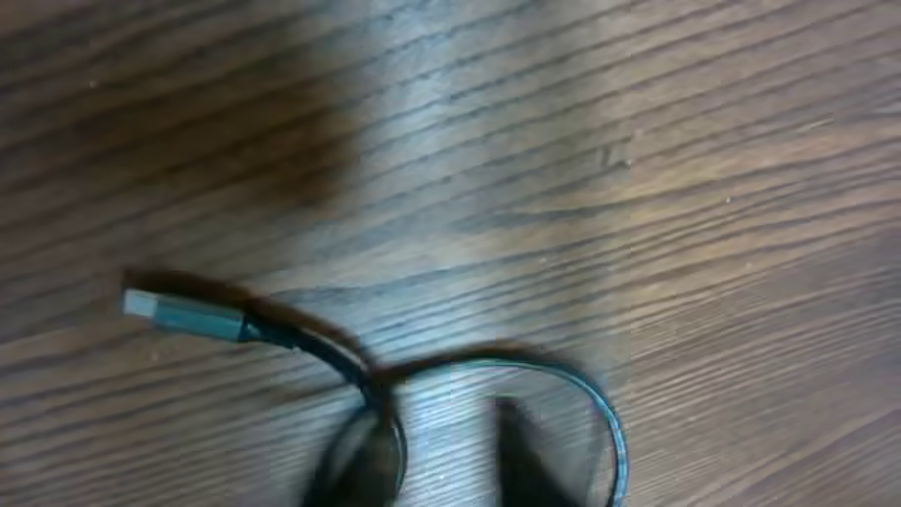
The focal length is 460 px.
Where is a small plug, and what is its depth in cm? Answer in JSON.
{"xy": [179, 314], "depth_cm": 12.0}
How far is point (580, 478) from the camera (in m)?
0.194
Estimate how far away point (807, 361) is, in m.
0.204
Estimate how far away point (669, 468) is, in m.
0.208
